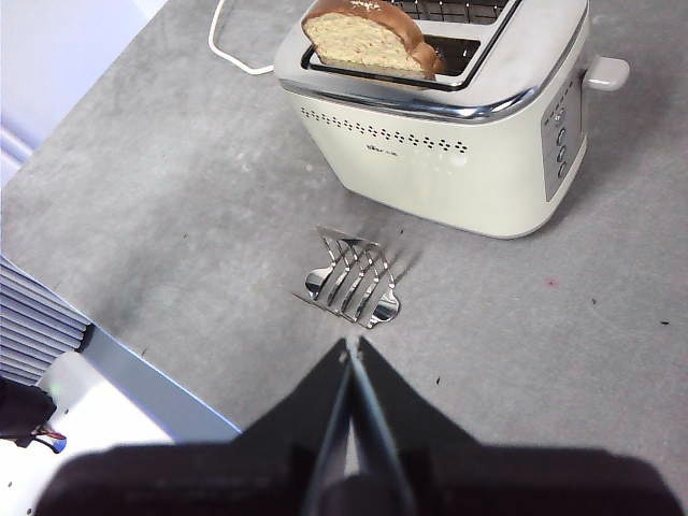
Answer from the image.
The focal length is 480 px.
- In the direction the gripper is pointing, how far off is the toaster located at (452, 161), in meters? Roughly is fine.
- 0.28 meters
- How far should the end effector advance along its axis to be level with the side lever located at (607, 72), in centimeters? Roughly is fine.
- 28 centimeters
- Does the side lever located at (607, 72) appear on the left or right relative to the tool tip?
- right
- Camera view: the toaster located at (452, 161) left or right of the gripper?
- right
